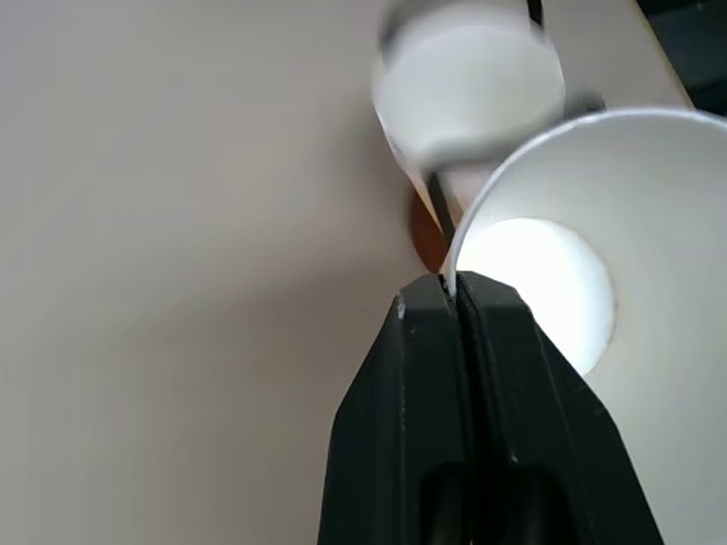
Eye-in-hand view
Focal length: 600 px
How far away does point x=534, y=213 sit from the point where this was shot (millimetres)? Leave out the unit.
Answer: 156
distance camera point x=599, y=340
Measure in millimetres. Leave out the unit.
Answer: 162
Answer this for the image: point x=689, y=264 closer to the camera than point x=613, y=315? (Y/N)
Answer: Y
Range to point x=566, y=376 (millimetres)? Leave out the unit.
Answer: 67
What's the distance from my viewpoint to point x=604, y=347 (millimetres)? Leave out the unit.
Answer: 162
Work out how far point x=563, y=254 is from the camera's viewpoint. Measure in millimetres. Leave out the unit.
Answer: 160
